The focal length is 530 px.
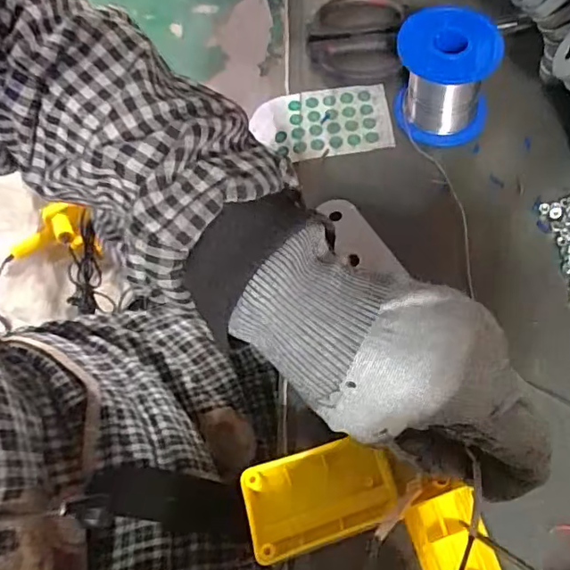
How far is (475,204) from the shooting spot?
0.341 metres

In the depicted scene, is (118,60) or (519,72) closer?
(118,60)

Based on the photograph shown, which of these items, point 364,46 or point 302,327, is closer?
point 302,327

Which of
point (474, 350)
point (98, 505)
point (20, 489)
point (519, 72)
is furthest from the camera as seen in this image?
point (519, 72)

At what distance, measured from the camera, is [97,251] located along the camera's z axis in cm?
131.4

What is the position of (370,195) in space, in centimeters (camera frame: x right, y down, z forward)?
(5.9, -5.9, 34.6)

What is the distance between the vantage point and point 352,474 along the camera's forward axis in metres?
0.275

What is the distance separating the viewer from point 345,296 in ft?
0.708

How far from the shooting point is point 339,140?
0.375 meters

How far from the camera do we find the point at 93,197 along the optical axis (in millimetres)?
276

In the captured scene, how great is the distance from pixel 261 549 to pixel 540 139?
0.310 metres

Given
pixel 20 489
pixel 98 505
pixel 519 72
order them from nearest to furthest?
pixel 20 489, pixel 98 505, pixel 519 72

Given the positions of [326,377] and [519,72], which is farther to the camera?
[519,72]

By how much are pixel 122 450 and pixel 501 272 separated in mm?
258

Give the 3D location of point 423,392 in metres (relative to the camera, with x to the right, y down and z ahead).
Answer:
(0.052, 0.040, 0.193)

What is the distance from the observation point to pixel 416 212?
13.32 inches

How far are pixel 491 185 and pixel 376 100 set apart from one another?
0.108m

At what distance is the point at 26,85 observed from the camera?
25.3 cm

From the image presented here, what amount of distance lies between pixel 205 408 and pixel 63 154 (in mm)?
234

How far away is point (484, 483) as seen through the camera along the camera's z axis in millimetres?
219

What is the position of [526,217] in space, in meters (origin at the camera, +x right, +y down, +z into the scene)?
(0.159, -0.044, 0.326)

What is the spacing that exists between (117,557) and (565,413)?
0.858 feet

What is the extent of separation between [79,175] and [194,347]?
250mm
